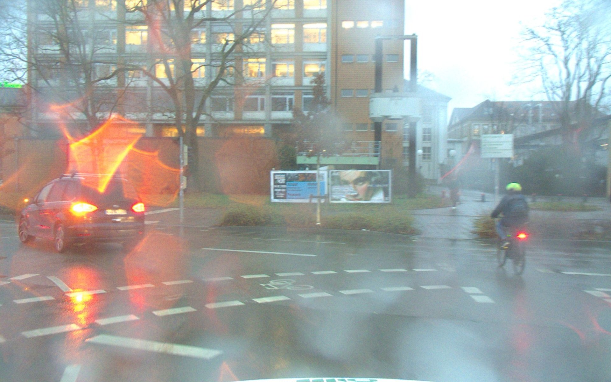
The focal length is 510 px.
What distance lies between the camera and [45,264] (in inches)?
412

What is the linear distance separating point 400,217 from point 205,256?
8.81 metres

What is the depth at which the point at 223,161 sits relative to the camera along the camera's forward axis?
4483 cm

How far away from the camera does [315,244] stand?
1948 centimetres

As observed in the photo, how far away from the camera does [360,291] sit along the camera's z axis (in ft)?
26.4

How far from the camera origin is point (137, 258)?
462 inches

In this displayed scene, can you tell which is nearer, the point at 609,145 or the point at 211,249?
the point at 211,249

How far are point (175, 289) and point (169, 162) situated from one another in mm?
39106

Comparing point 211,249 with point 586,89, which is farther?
point 586,89

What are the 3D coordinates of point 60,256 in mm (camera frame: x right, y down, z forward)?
(-5442, 1416, 11172)

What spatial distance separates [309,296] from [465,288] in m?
2.68

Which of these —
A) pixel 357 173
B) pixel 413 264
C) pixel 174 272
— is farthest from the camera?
pixel 357 173

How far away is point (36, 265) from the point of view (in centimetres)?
1044

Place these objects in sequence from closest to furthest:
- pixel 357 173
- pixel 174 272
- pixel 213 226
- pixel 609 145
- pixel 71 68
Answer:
pixel 174 272 → pixel 213 226 → pixel 357 173 → pixel 71 68 → pixel 609 145

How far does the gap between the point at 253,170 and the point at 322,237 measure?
84.8ft

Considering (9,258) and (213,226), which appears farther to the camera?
(213,226)

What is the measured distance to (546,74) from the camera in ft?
156

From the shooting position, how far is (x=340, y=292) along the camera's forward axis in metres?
7.90

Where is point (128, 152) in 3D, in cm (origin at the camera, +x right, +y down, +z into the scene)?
(-1638, -300, 4617)

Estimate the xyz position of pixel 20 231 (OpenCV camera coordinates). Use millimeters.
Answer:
(-6862, 984, 12155)

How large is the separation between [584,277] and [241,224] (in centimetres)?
1338

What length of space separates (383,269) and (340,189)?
1848cm

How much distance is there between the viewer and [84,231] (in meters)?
11.3
